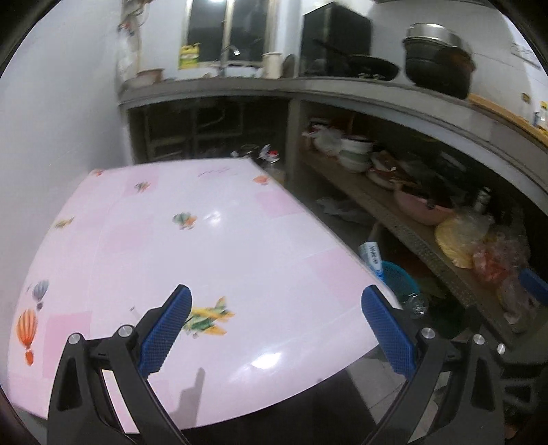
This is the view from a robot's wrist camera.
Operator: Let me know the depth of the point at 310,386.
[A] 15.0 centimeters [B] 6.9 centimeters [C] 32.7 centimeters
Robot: A
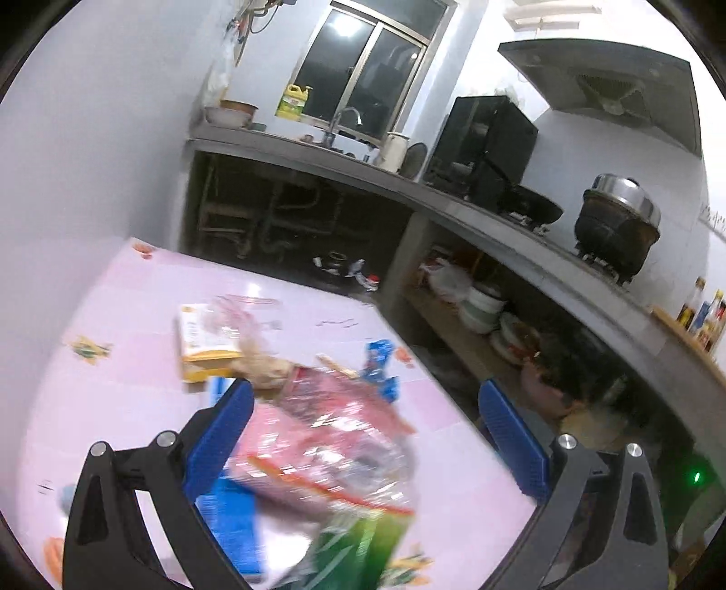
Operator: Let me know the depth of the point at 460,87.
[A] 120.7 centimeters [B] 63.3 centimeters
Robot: A
